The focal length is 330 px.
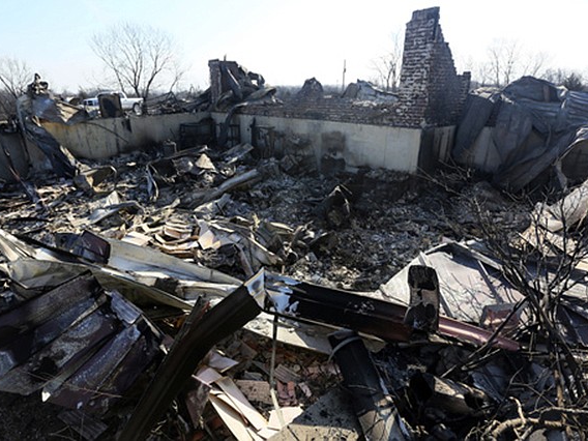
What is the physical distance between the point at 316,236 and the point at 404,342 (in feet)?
10.9

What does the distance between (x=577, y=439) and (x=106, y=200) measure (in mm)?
8819

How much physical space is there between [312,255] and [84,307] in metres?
3.59

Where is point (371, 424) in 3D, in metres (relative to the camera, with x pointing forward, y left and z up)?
(2.39, -0.56, -1.49)

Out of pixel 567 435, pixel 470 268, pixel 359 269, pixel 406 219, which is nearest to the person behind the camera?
pixel 567 435

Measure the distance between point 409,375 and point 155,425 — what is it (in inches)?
87.3

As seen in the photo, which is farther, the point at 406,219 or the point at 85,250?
the point at 406,219

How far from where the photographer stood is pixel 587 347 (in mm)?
2791

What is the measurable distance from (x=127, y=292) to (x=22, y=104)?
957 cm

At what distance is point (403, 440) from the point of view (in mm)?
2275

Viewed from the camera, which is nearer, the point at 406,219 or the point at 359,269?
the point at 359,269

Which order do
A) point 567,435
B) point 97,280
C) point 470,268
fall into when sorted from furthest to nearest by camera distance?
point 470,268 → point 97,280 → point 567,435

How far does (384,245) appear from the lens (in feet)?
20.1

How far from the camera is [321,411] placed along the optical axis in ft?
8.48

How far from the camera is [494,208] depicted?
7.18 meters

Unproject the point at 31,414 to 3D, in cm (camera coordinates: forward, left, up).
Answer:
(289, 238, -176)

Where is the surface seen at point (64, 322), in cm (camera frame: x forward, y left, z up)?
(289, 207, -92)

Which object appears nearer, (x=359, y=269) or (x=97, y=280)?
(x=97, y=280)

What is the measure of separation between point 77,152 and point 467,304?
12090 mm

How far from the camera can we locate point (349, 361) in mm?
2837

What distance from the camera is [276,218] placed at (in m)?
7.24

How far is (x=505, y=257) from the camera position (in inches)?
106

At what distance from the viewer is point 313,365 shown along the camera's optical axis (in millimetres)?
3280
